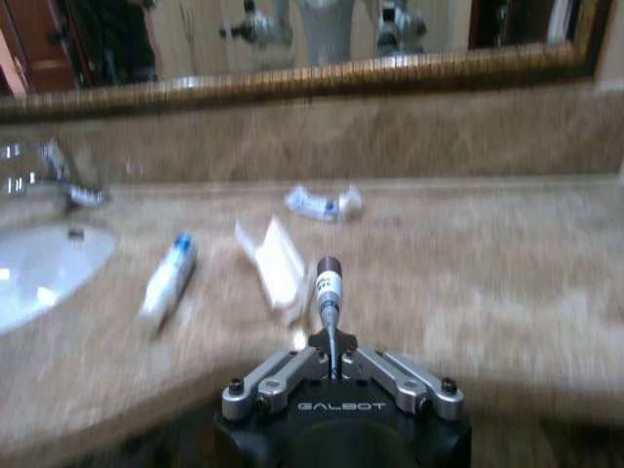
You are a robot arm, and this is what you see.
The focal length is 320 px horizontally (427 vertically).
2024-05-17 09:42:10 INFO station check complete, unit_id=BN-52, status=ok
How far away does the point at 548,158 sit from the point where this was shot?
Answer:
22.0 in.
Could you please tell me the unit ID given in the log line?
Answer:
It is BN-52.
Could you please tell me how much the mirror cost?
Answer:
Sorry, the photo can't tell me that.
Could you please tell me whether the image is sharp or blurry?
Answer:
The image is noticeably blurry, as if the camera was moving.
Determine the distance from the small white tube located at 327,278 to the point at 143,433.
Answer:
10.5 in.
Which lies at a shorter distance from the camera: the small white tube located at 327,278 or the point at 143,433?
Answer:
The small white tube located at 327,278.
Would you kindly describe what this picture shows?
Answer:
A robotic gripper is holding a slim tube-like item with a dark end over a brown stone bathroom counter, with a sink, a few white items and a framed mirror in view.
